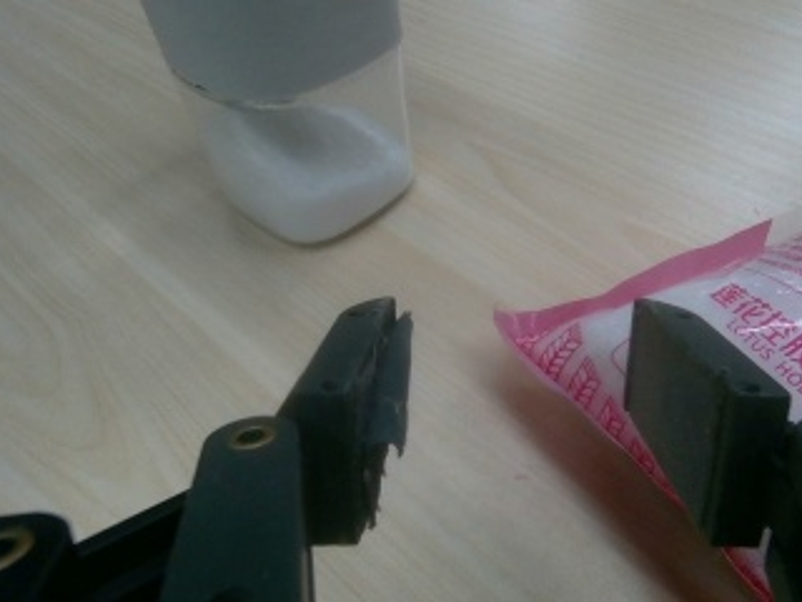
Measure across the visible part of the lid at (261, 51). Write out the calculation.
Physical span ~ 7.2 cm
Edge pixels: (164, 51), (387, 51)
Span in the image = 387 - 164 = 223 px
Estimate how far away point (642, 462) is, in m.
0.138
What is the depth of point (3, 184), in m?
0.254
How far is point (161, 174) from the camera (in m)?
0.257
